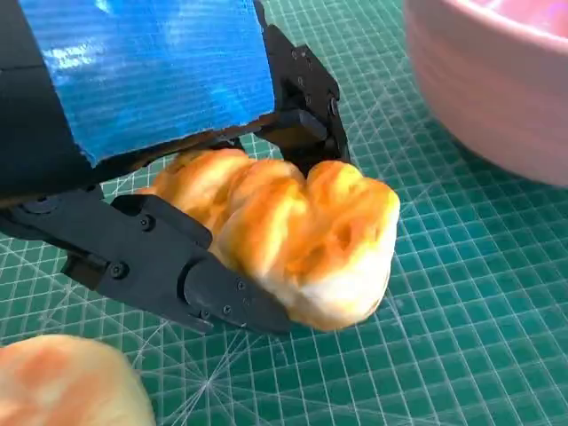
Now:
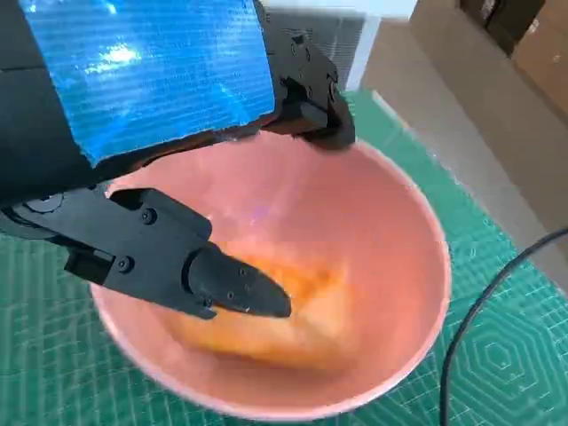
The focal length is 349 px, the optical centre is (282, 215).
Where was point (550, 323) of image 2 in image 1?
out of view
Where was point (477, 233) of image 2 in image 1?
out of view
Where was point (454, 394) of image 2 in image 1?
out of view
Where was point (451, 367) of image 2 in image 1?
out of view
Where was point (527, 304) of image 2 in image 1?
out of view
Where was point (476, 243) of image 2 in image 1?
out of view
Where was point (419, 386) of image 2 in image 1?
out of view
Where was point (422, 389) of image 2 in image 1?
out of view
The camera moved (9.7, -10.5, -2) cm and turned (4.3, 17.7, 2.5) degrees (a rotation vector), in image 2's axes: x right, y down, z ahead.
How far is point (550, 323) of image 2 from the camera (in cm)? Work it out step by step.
Same point in image 1: out of view, so can't triangulate
Estimated depth ≈ 28.9 cm
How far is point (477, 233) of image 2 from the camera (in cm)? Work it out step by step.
Same point in image 1: out of view, so can't triangulate
Estimated depth ≈ 34.1 cm
